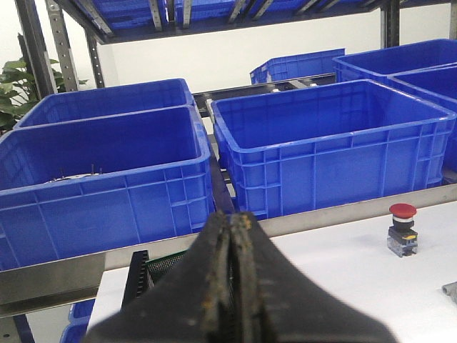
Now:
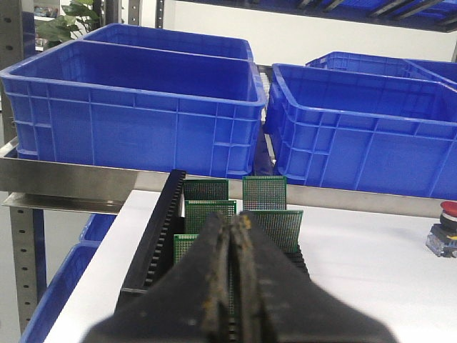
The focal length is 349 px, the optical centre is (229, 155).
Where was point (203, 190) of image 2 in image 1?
[167, 266]
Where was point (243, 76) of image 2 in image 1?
[186, 121]
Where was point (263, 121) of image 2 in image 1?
[217, 158]
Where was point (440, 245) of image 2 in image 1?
[399, 246]
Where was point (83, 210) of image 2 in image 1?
[60, 304]
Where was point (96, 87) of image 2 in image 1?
[40, 187]
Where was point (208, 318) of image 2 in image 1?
on the gripper
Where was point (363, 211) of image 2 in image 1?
[328, 226]
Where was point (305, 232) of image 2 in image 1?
hidden
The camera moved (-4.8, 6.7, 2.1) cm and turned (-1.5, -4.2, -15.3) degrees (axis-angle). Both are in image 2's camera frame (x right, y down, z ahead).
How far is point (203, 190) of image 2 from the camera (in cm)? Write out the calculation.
Same point in image 1: (167, 266)
Lens distortion: small
Corrected for the turn = (167, 266) rotated by (1.5, 4.2, 15.3) degrees = (168, 238)
Shift in y = 238 − 190 = 48 px
Pixels from centre = 238 − 155 = 83 px
Depth = (focal length × move down − pixels from centre × move ahead) ÷ shift = (349 × 6.7 − 83 × 2.1) ÷ 48 = (2338.3 − 174.3) ÷ 48 = 2164 ÷ 48 = 45.1 cm
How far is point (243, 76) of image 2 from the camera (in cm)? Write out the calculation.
Same point in image 1: (186, 121)
Lens distortion: small
Corrected for the turn = (186, 121) rotated by (1.5, 4.2, 15.3) degrees = (223, 105)
Shift in y = 105 − 76 = 29 px
Pixels from centre = 105 − 155 = -50 px
Depth = (focal length × move down − pixels from centre × move ahead) ÷ shift = (349 × 6.7 − (-50) × 2.1) ÷ 29 = (2338.3 − (-105)) ÷ 29 = 2443.3 ÷ 29 = 84.3 cm
